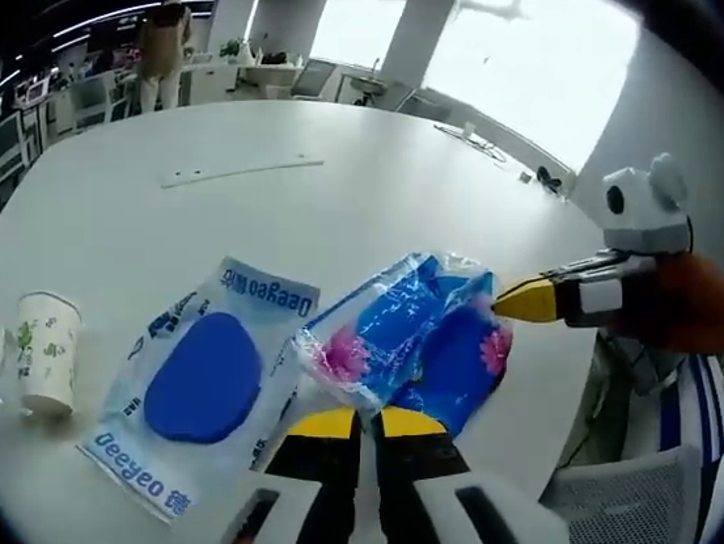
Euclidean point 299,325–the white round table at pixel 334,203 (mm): 226
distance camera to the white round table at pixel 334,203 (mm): 388
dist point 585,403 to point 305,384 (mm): 1944
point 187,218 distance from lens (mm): 285
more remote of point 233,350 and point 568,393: point 568,393
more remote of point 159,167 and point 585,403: point 585,403
